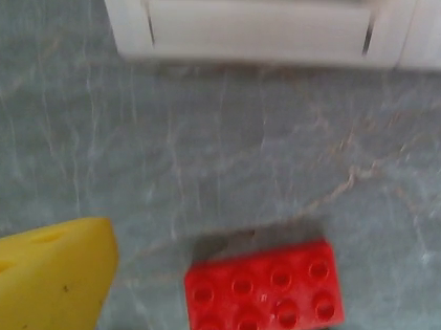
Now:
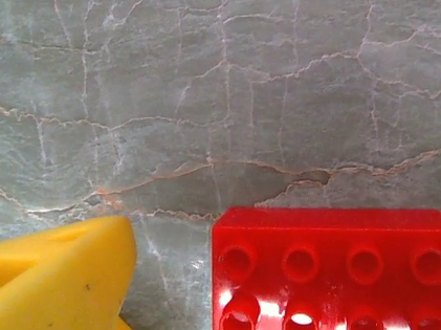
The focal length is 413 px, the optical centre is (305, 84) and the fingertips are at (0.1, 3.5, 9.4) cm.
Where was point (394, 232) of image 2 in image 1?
[296, 255]
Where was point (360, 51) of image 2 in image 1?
[262, 147]
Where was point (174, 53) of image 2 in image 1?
[141, 167]
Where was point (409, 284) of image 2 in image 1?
[309, 287]
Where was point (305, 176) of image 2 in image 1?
[238, 233]
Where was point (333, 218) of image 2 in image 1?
[259, 256]
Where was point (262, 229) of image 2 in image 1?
[216, 272]
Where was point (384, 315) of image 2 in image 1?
[297, 310]
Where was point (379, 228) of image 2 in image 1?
[288, 255]
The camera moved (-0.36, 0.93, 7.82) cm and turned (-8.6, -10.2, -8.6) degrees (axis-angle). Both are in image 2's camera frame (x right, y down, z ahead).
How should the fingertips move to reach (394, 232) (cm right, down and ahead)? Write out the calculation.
In image 1: (296, 255)
Lens distortion: small
Corrected for the turn = (296, 255) rotated by (8.6, 10.2, 8.6) degrees = (348, 189)
Parallax in x = 348 - 394 = -46 px
Pixels from centre = 348 - 305 = 43 px
Depth = (focal length * move right - pixels from centre * move ahead) / parallax = (413 * (-0.36) - 43 * 7.82) / (-46) = (-148.68 - 336.26) / (-46) = -484.94 / (-46) = 10.5 cm
Right of the camera = (x - centre x) * depth / focal length = (394 - 305) * 10.5 / 413 = 2.3 cm
Down from the camera = (y - centre y) * depth / focal length = (232 - 84) * 10.5 / 413 = 3.8 cm
Offset = (right, down, depth) - fingertips = (2.3, 3.8, 10.5) - (0.1, 3.5, 9.4) = (2.2, 0.3, 1.1) cm
Between the fingers? maybe
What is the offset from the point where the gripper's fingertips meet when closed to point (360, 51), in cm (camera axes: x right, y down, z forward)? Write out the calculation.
In image 1: (262, 147)
Lens distortion: small
Corrected for the turn = (262, 147) rotated by (8.6, 10.2, 8.6) degrees = (331, 83)
Parallax in y = 83 - 51 = 32 px
Pixels from centre = 83 - 84 = -1 px
Depth = (focal length * move down - pixels from centre * move ahead) / parallax = (413 * 0.93 - (-1) * 7.82) / 32 = (384.09 - (-7.82)) / 32 = 391.91 / 32 = 12.2 cm
Right of the camera = (x - centre x) * depth / focal length = (360 - 305) * 12.2 / 413 = 1.6 cm
Down from the camera = (y - centre y) * depth / focal length = (51 - 84) * 12.2 / 413 = -1.0 cm
Offset = (right, down, depth) - fingertips = (1.6, -1.0, 12.2) - (0.1, 3.5, 9.4) = (1.5, -4.5, 2.8) cm
Between the fingers? no
